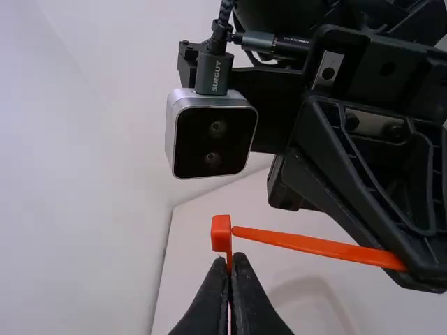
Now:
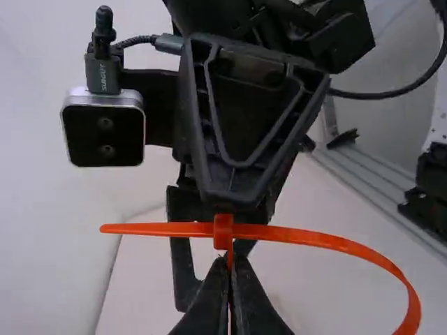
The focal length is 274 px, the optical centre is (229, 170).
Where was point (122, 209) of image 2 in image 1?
[169, 196]
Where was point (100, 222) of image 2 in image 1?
[152, 209]
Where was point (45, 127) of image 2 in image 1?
[99, 124]
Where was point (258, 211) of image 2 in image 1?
moved
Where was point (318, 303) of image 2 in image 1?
[366, 285]
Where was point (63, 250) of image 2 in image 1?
[124, 235]
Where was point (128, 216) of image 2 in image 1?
[175, 202]
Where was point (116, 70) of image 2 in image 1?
moved
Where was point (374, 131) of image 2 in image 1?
hidden
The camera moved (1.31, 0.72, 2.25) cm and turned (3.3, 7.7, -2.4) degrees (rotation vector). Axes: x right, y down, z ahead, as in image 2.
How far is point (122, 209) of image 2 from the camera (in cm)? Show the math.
In image 1: (169, 196)
Lens distortion: small
With the camera's turn undone = (169, 196) rotated by (-3.3, -7.7, 2.4) degrees = (127, 210)
Shift in x = 127 - 122 = 5 px, too small to triangulate
Estimated depth ≈ 95.8 cm
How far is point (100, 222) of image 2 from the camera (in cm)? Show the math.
In image 1: (152, 209)
Lens distortion: small
With the camera's turn undone = (152, 209) rotated by (-3.3, -7.7, 2.4) degrees = (107, 223)
Shift in x = 107 - 100 = 7 px, too small to triangulate
Estimated depth ≈ 81.7 cm
